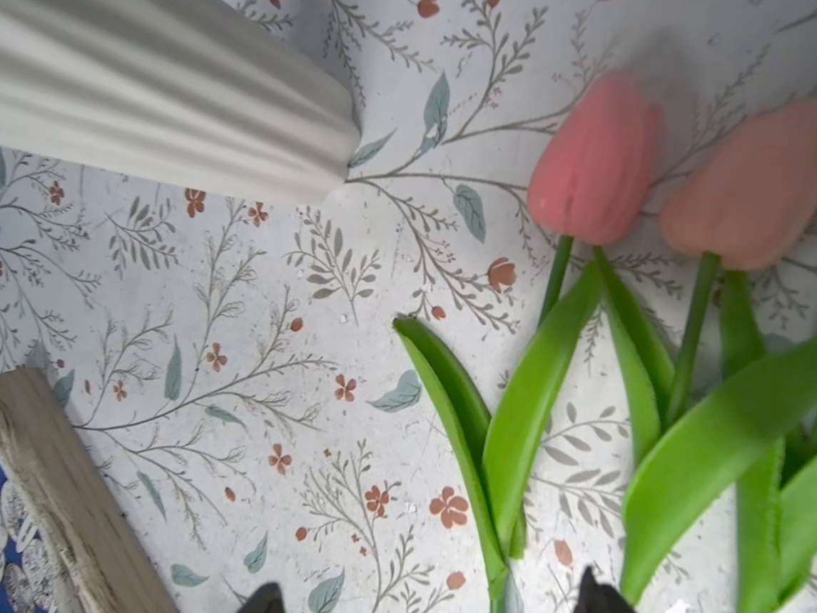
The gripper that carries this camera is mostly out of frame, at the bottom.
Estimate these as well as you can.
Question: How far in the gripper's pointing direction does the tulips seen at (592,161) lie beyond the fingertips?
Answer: ~8.5 centimetres.

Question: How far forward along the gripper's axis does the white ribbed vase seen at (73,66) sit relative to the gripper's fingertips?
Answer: ~6.3 centimetres.

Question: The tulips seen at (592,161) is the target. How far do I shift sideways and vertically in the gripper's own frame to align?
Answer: Right by 4.3 centimetres, up by 6.8 centimetres.

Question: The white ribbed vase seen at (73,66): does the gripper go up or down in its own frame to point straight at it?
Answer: Up.

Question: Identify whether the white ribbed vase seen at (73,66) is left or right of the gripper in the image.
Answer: Left.

